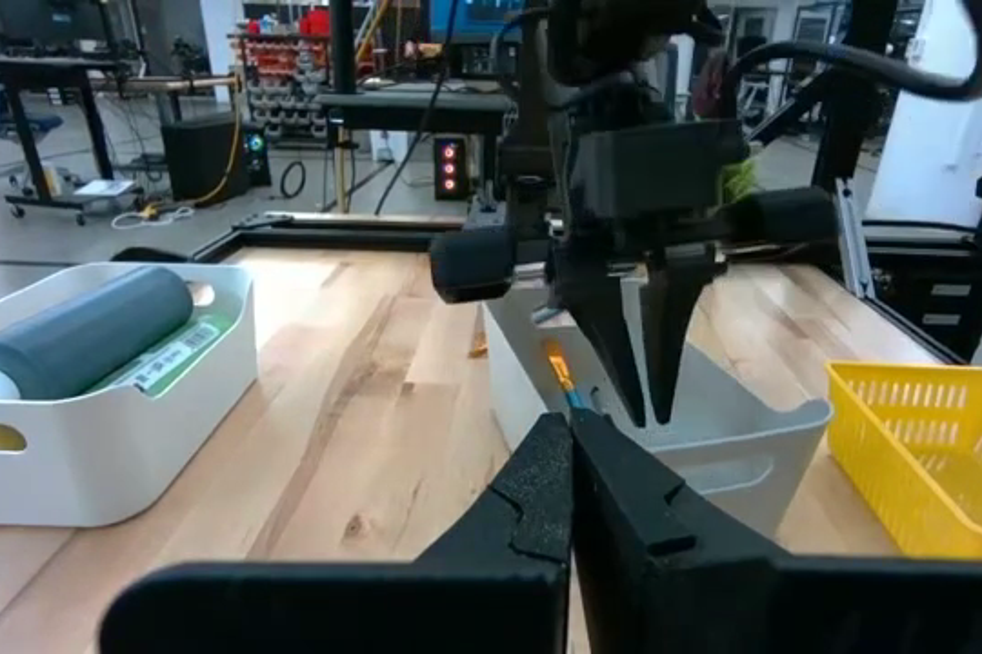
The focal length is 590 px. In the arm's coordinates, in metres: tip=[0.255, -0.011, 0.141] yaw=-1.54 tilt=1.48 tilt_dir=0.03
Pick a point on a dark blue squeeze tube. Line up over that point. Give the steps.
Dark blue squeeze tube: pixel (79, 336)
Where the gripper would land: below the picture
Offset right in the picture: about -0.259 m
Offset up in the picture: about 0.211 m
Picture right, in the arm's axes = (cos(yaw), sin(yaw)) = (cos(-1.54), sin(-1.54)) = (0.031, -1.000)
Picture up, in the arm's axes = (-sin(yaw), cos(yaw)) = (1.000, 0.031)
Move = offset right * picture right + offset up * picture up = -0.259 * (0.031, -1.000) + 0.211 * (1.000, 0.031) = (0.203, 0.266) m
Goal = tip + move = (0.255, -0.011) + (0.203, 0.266) = (0.458, 0.255) m
Distance to move = sqrt(0.203^2 + 0.266^2) = 0.335 m
Already lined up (within 0.02 m)? 0.335 >= 0.02, so no
